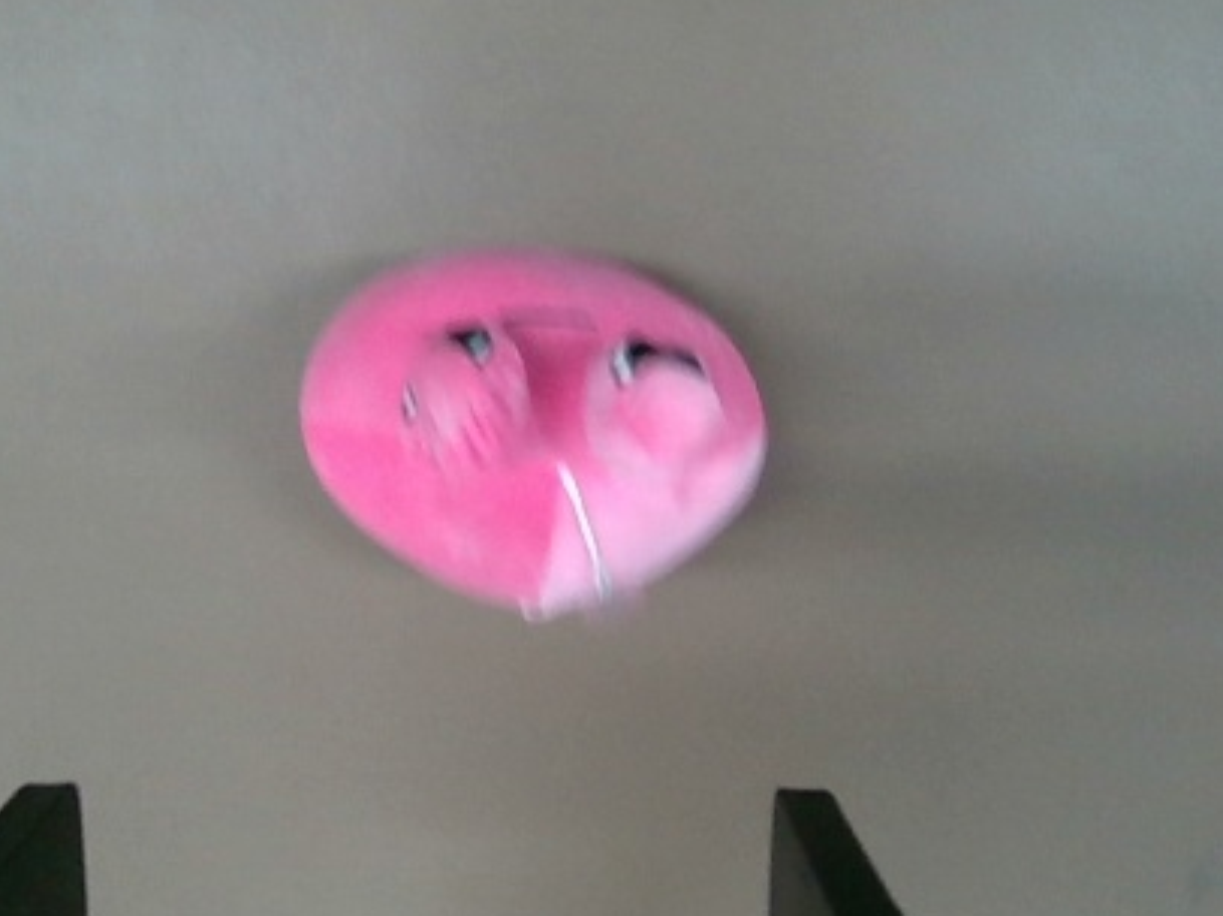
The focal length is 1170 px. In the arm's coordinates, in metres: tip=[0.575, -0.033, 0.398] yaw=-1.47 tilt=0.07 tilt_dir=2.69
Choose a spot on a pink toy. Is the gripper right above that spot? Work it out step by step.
Pink toy: at (528, 420)
Going straight down, the gripper lands at: (498, 481)
Error right in the image ≈ 0.011 m
Error up in the image ≈ 0.024 m
Image right, in the arm's axes = (cos(yaw), sin(yaw)) = (cos(-1.47), sin(-1.47)) = (0.101, -0.995)
Image up, in the arm's axes = (-sin(yaw), cos(yaw)) = (0.995, 0.101)
Move = error right × image right + error up × image up = 0.011 × (0.101, -0.995) + 0.024 × (0.995, 0.101) = (0.025, -0.009) m
New position = tip + move = (0.575, -0.033) + (0.025, -0.009) = (0.600, -0.042) m
Length of the move = √(0.025² + (-0.009)²) = 0.027 m
Lined up (within 0.02 m)? 0.027 ≥ 0.02, so no
